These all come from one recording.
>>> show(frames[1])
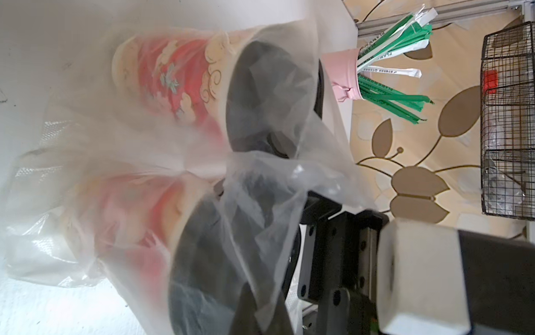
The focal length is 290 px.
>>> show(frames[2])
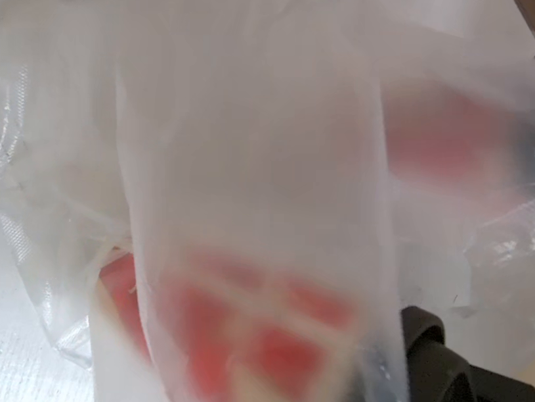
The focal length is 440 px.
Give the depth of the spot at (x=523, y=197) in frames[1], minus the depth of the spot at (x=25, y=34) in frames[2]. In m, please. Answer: 0.384
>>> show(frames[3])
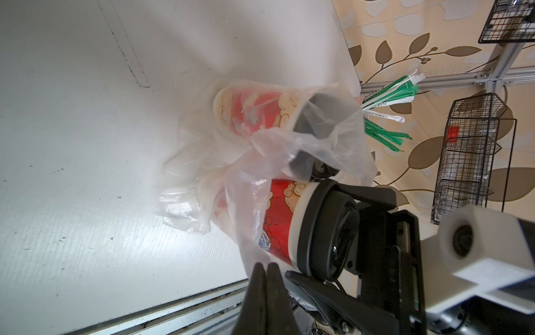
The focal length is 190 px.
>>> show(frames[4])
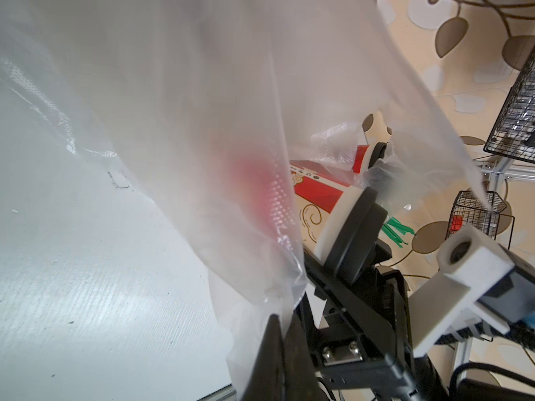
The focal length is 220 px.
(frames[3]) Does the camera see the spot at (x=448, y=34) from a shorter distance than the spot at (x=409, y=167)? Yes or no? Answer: yes
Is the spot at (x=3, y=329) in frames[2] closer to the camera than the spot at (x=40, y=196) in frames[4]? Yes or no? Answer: no
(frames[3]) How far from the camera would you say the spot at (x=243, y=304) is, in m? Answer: 0.068
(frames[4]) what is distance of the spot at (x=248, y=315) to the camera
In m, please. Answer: 0.123
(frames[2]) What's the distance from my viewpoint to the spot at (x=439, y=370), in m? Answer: 0.166
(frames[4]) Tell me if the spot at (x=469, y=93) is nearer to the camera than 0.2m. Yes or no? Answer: no
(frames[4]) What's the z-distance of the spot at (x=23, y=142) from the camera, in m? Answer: 0.169
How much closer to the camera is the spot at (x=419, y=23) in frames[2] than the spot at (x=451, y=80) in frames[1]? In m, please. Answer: 0.244
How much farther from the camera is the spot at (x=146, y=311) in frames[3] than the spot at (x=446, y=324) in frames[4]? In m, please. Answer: 0.095
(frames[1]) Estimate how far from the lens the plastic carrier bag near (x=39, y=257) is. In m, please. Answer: 0.225
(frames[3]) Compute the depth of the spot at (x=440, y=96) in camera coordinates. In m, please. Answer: 0.708
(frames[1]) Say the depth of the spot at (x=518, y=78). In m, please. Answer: 0.617
